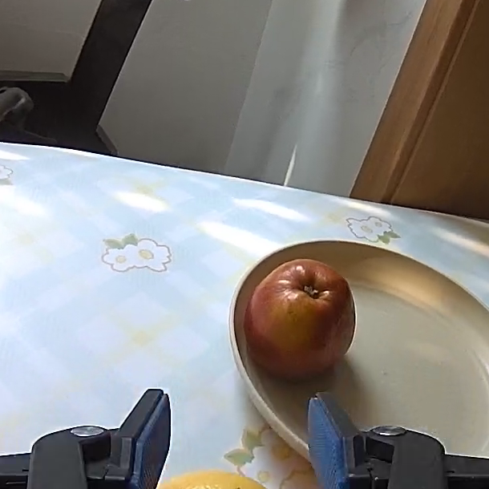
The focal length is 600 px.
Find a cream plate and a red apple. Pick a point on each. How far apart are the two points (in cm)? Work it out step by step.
Cream plate: at (431, 362), depth ≈ 36.6 cm
Red apple: at (297, 322), depth ≈ 29.8 cm
Offset in the image plane ≈ 10.0 cm
Depth offset = 36.6 − 29.8 = 6.8 cm
Total distance = √(offset in the image plane² + depth offset²) = √(10.0² + 6.8²) = 12.1 cm
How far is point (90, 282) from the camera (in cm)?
35.6
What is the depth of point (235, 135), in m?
1.175
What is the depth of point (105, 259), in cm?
37.7
